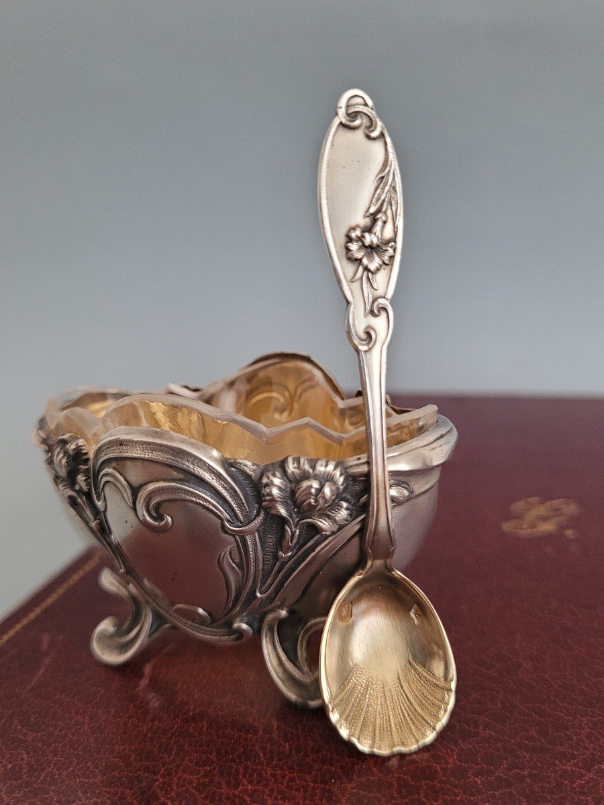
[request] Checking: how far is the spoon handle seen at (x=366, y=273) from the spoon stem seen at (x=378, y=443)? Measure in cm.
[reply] 1.9 centimetres
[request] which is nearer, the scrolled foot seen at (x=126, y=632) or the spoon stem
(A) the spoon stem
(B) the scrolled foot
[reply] (A) the spoon stem
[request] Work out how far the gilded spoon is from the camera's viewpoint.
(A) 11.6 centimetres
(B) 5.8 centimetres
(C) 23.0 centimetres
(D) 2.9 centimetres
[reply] (A) 11.6 centimetres
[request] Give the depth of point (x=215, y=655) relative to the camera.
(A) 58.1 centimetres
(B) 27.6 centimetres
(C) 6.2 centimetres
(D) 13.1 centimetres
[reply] (D) 13.1 centimetres
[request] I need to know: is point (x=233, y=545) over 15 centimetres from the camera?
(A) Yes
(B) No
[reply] (B) No
